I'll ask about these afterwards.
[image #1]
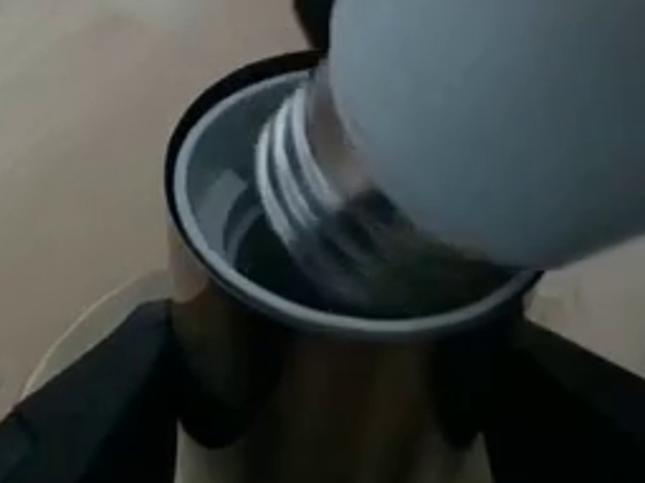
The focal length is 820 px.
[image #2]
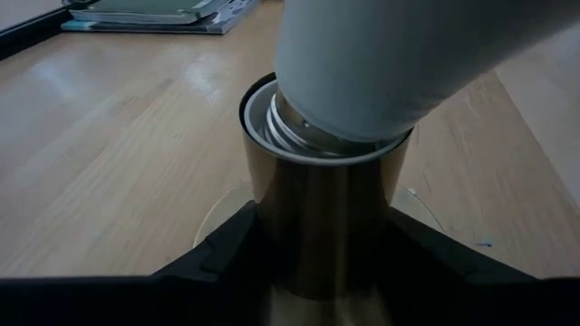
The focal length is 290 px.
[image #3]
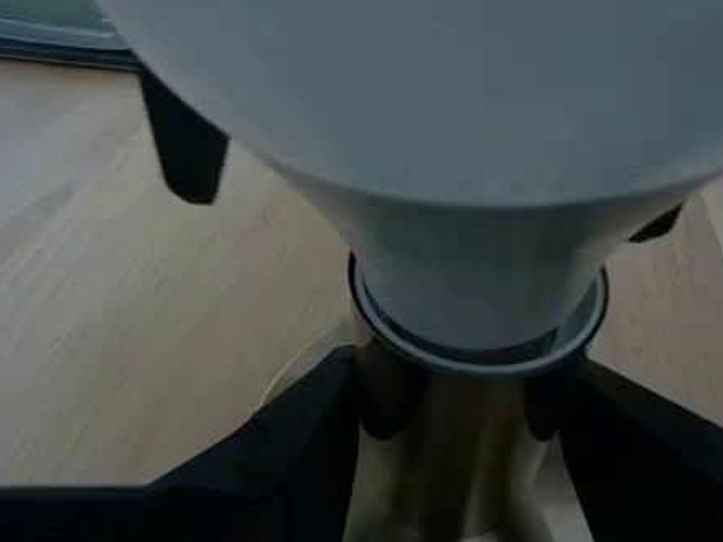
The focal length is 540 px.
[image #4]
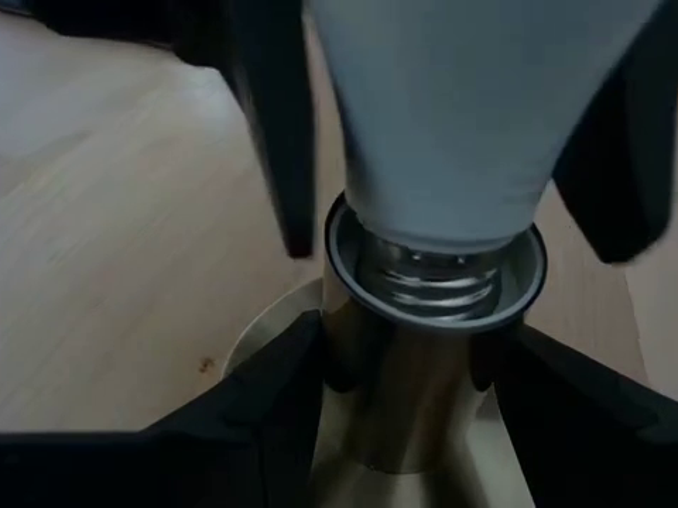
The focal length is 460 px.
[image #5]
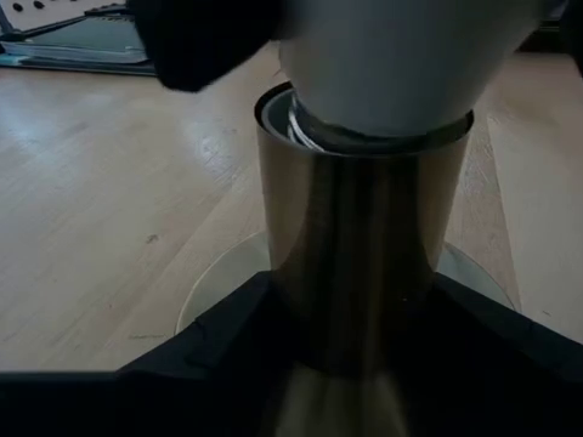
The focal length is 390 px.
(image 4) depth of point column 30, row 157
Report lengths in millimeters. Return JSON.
{"estimate_mm": 217}
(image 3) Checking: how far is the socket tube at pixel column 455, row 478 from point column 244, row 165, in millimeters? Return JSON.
{"estimate_mm": 187}
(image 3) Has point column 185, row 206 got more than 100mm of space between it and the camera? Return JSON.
{"estimate": true}
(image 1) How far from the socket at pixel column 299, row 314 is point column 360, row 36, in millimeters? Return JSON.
{"estimate_mm": 25}
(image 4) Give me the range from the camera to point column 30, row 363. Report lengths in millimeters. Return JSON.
{"estimate_mm": 144}
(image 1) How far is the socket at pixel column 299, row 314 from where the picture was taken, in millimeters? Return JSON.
{"estimate_mm": 74}
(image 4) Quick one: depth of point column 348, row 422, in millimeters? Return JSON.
{"estimate_mm": 109}
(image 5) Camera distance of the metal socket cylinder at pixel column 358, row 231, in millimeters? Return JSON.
{"estimate_mm": 71}
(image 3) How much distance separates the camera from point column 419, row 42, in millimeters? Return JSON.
{"estimate_mm": 42}
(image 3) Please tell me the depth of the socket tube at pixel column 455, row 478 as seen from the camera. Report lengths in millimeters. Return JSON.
{"estimate_mm": 93}
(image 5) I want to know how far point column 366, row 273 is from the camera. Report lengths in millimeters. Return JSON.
{"estimate_mm": 77}
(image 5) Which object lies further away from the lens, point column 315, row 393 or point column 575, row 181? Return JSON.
{"estimate": "point column 575, row 181"}
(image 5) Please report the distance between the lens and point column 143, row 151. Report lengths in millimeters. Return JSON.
{"estimate_mm": 236}
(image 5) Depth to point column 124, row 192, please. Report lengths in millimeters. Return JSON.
{"estimate_mm": 201}
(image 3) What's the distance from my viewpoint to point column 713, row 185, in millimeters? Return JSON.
{"estimate_mm": 221}
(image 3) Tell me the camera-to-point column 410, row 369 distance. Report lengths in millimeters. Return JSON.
{"estimate_mm": 74}
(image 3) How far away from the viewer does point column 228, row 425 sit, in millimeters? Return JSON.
{"estimate_mm": 151}
